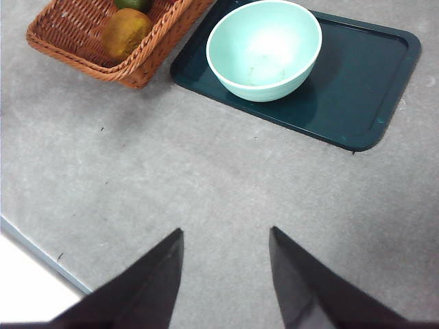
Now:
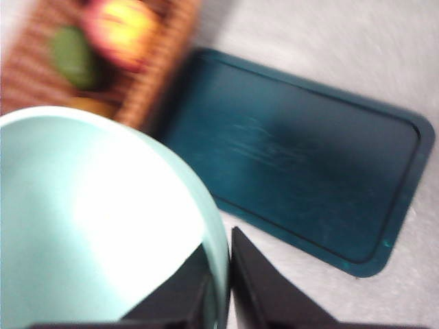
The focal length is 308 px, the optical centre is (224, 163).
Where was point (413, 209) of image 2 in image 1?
[403, 100]
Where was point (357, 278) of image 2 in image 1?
[353, 153]
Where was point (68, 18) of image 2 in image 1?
out of view
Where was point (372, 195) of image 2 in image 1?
[368, 89]
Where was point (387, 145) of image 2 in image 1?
[381, 54]
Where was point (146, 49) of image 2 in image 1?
out of view
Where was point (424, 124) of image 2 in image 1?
[411, 37]
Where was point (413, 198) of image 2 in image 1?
[403, 92]
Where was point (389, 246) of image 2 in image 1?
[383, 123]
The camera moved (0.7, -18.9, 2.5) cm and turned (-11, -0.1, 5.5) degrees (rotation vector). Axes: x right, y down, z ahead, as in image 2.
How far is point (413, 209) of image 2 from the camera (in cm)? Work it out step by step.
Same point in image 1: (403, 100)
Lens distortion: small
Corrected for the turn = (403, 100) rotated by (11, 0.1, -5.5) degrees = (405, 16)
Shift in y = 16 − 209 = -193 px
Pixels from centre = 16 − 163 = -147 px
Depth = (focal length × move down − pixels from centre × move ahead) ÷ shift = (308 × (-18.9) − (-147) × 2.5) ÷ (-193) = (-5821.2 − (-367.5)) ÷ (-193) = -5453.7 ÷ (-193) = 28.3 cm
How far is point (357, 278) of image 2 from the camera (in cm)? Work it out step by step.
Same point in image 1: (353, 153)
Lens distortion: small
Corrected for the turn = (353, 153) rotated by (11, 0.1, -5.5) degrees = (353, 80)
Shift in y = 80 − 278 = -198 px
Pixels from centre = 80 − 163 = -83 px
Depth = (focal length × move down − pixels from centre × move ahead) ÷ shift = (308 × (-18.9) − (-83) × 2.5) ÷ (-198) = (-5821.2 − (-207.5)) ÷ (-198) = -5613.7 ÷ (-198) = 28.4 cm
